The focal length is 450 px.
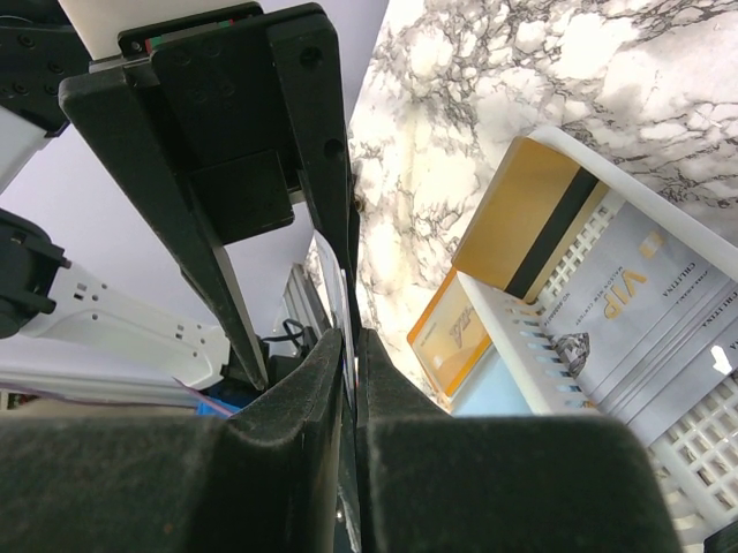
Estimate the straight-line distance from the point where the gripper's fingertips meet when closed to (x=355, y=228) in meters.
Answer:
0.070

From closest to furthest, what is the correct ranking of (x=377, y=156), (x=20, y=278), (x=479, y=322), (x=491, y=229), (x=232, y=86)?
(x=232, y=86)
(x=491, y=229)
(x=479, y=322)
(x=20, y=278)
(x=377, y=156)

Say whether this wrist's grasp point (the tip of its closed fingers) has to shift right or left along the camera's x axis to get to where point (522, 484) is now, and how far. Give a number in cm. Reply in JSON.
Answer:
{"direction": "right", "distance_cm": 1.6}

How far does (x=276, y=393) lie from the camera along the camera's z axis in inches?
3.57

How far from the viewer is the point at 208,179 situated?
0.184 m

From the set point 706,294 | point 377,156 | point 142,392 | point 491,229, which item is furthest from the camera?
point 142,392

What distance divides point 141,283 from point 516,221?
712mm

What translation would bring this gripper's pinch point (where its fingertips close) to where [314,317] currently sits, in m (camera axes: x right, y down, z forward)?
(-0.081, 0.038, 0.535)

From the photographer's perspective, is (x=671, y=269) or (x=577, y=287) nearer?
(x=671, y=269)

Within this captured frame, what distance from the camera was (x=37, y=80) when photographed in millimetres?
212

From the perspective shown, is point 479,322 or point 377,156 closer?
point 479,322

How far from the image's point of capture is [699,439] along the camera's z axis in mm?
183

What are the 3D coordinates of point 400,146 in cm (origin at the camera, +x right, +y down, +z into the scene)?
(3.3, -15.0, 51.5)

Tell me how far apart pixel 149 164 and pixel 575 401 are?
0.212 m

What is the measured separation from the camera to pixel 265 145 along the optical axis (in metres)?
0.181

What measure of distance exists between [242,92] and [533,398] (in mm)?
184

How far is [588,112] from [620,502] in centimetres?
29.4

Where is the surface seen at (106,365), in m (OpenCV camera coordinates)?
(-0.465, 0.152, 0.785)

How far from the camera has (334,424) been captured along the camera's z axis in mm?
103

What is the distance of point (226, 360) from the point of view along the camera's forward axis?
51.3 cm

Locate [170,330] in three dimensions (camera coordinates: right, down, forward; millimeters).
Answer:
(-211, 53, 470)

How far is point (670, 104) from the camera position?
0.742 ft

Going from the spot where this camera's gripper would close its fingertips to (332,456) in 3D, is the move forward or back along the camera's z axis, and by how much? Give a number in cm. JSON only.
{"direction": "back", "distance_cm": 5.2}

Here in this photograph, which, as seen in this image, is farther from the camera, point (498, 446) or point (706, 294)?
point (706, 294)

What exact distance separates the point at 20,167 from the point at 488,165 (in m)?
0.315

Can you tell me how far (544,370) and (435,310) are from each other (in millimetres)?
126

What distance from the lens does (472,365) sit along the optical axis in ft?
1.025
